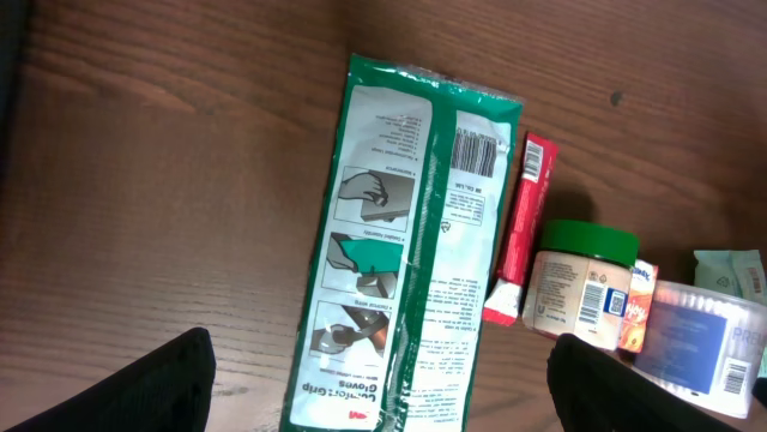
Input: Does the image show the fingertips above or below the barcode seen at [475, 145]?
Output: below
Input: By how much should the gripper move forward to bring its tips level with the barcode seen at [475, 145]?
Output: around 21.7 centimetres
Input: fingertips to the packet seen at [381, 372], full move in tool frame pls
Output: left: 0.3 centimetres, down: 14.3 centimetres and forward: 12.4 centimetres
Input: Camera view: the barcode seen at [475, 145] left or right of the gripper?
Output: right
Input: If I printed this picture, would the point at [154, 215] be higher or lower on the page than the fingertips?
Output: higher
